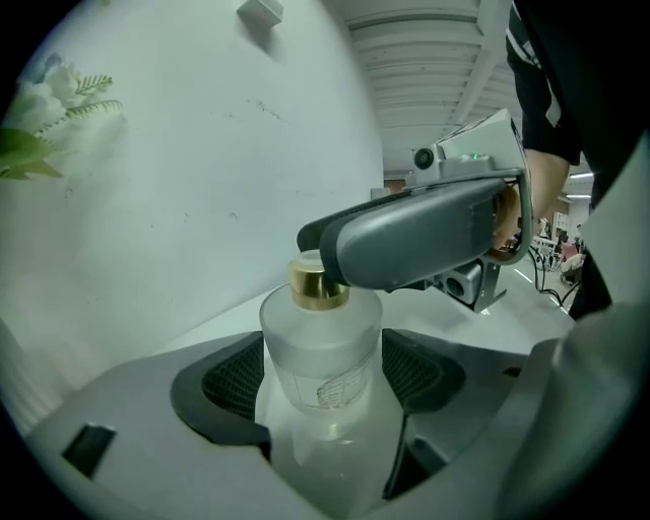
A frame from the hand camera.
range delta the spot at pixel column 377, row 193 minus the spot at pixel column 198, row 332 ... 96.2 cm
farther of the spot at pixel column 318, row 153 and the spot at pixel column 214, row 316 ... The spot at pixel column 318, row 153
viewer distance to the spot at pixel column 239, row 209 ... 20.5 cm
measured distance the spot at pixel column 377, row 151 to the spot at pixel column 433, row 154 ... 173.0 cm
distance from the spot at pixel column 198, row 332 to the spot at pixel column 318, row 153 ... 47.9 cm
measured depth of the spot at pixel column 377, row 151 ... 138.8 cm
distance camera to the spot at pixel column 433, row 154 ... 9.3 cm
